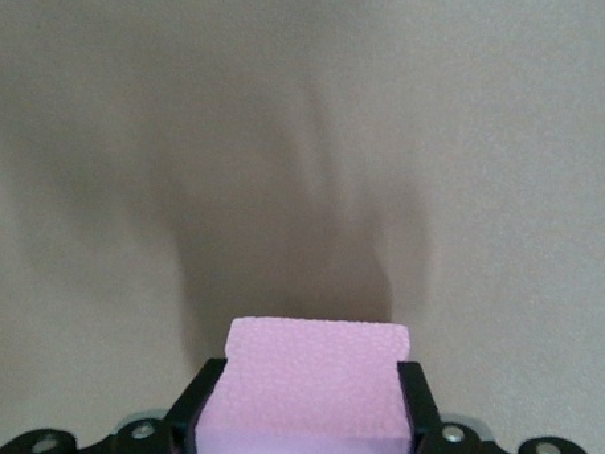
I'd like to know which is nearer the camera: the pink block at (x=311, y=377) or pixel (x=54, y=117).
the pink block at (x=311, y=377)
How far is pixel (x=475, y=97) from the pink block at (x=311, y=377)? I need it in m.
about 0.104 meters
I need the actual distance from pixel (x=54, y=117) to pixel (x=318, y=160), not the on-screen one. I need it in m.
about 0.097 meters
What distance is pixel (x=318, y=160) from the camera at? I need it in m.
about 0.180 meters
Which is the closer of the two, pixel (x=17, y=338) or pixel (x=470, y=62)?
pixel (x=470, y=62)
